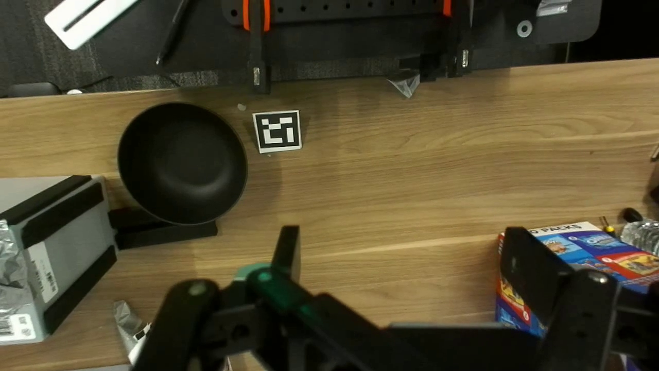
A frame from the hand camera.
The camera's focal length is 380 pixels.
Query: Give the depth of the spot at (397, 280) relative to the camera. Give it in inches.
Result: around 27.0 inches
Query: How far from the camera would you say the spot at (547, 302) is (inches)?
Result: around 5.1 inches
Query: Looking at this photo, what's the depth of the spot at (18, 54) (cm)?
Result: around 119.5 centimetres
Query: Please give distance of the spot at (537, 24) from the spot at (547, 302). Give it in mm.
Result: around 455 millimetres
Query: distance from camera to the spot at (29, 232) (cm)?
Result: around 40.3 centimetres
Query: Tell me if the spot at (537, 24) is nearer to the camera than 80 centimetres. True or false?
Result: true
